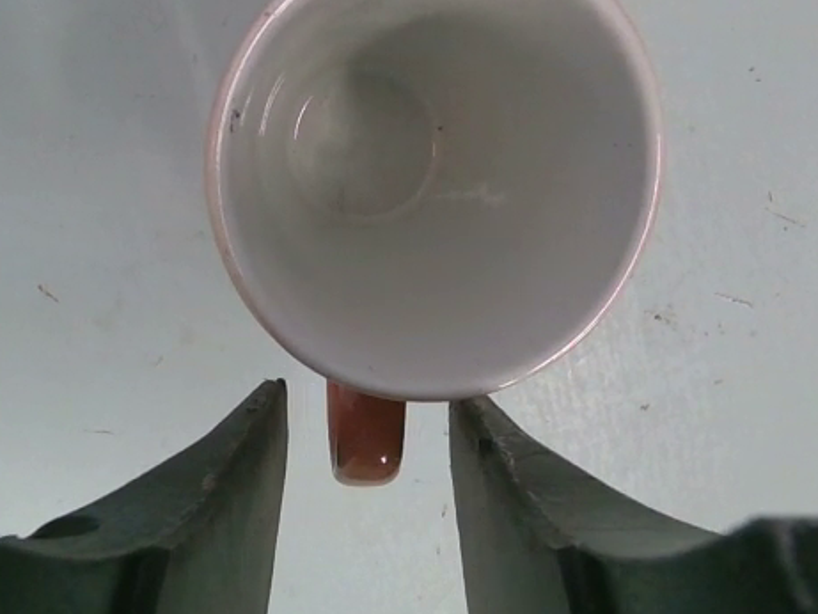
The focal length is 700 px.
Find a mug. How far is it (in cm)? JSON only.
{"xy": [435, 141], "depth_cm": 18.0}
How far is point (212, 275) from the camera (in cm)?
18.4
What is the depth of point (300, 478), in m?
0.206
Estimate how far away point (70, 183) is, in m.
0.171
